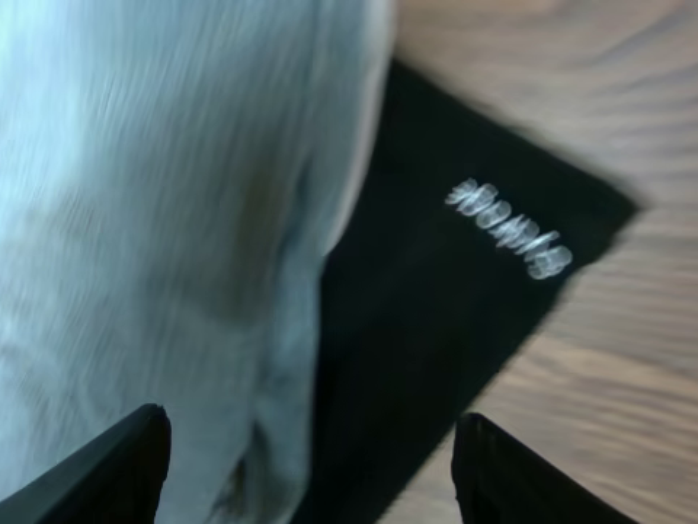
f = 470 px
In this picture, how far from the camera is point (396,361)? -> around 7.0 inches
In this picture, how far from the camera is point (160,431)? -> around 3.5 inches
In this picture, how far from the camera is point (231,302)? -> around 5.0 inches
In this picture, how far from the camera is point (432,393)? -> around 7.1 inches
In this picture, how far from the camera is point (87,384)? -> around 5.3 inches
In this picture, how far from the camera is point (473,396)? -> around 7.2 inches
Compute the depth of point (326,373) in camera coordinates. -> around 7.0 inches
